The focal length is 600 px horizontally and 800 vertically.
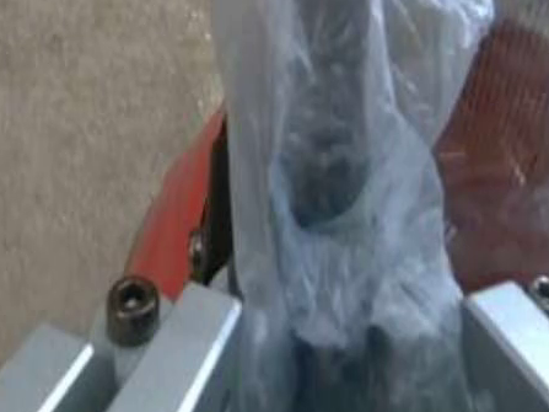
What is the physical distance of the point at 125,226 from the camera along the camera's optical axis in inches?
19.64

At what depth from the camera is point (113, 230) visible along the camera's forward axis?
493 millimetres

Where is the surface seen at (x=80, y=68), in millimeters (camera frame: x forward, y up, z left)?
(527, 93, 175)

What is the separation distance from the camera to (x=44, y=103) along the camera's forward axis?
1.632 ft

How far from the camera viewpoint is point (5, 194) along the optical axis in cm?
45.2

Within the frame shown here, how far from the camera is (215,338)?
0.276 feet

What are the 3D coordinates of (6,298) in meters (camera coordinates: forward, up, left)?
(0.429, -0.049, 0.193)

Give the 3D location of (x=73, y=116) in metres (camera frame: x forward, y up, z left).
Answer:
(0.509, 0.058, 0.175)

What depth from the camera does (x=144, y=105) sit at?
549mm

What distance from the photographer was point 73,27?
539 mm

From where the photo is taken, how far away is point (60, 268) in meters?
0.459

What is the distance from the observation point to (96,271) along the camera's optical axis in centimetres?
47.4
